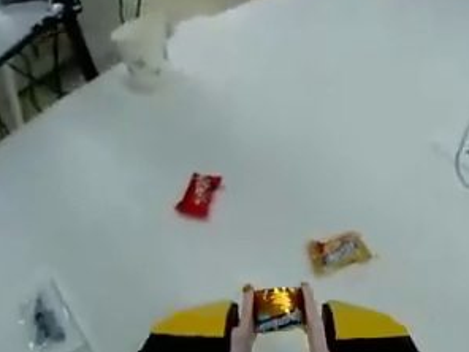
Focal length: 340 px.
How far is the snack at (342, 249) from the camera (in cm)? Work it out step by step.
Real size ≈ 4.1 cm
Opposite edges: (311, 259), (363, 243)
Size in the image = √((363 - 311)² + (259 - 243)²) = 54 px
Depth = focal length · real size / size in the image = 340 · 4.1 / 54 = 25.8 cm
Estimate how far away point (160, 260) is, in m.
0.246
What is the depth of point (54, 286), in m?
0.224
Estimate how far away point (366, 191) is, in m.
0.284
